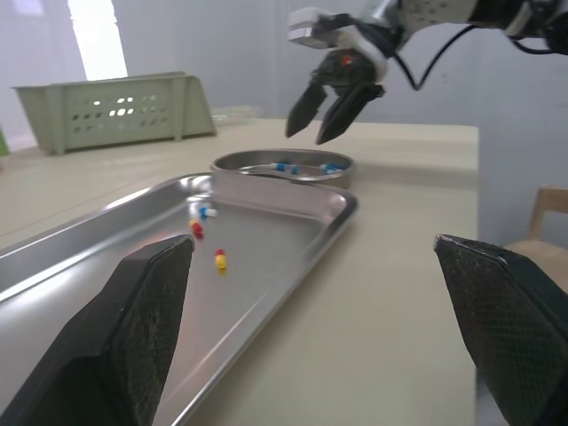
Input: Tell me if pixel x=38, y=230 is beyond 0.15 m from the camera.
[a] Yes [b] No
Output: a
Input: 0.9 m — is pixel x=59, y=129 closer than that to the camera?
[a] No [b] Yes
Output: b
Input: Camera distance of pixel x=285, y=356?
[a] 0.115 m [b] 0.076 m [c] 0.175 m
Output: c
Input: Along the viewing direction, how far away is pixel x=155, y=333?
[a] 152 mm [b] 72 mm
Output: b
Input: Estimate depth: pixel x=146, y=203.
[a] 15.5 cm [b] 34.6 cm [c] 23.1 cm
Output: b
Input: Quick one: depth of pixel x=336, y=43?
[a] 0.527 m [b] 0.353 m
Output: b
